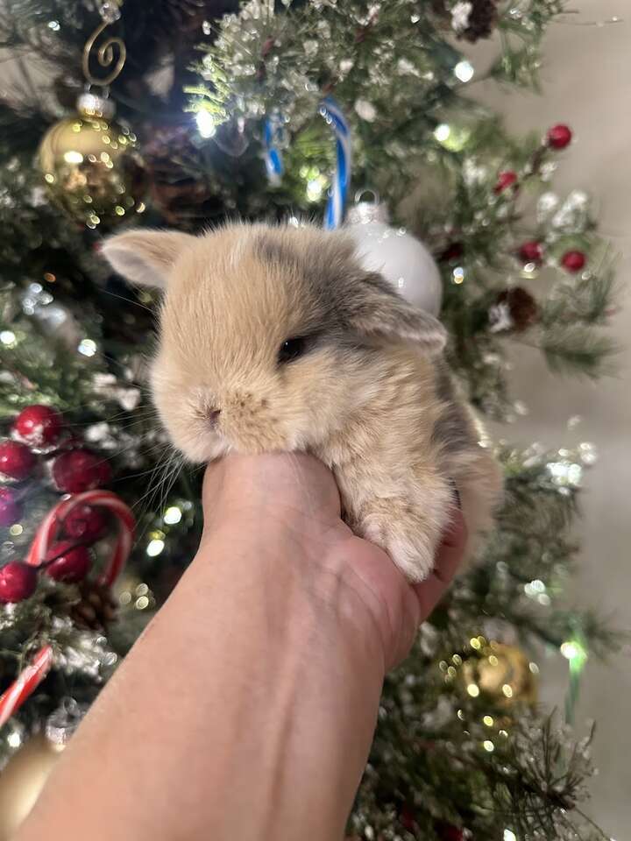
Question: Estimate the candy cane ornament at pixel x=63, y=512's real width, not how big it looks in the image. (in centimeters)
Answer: 4.4 cm

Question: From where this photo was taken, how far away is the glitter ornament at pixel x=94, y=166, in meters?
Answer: 0.294 m

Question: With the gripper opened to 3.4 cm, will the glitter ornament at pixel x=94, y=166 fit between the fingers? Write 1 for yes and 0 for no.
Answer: 0

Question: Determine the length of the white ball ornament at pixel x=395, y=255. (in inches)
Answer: 2.5 in

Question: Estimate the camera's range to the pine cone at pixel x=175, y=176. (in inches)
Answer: 13.3 in

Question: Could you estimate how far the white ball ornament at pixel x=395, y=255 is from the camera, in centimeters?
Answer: 30.6 cm

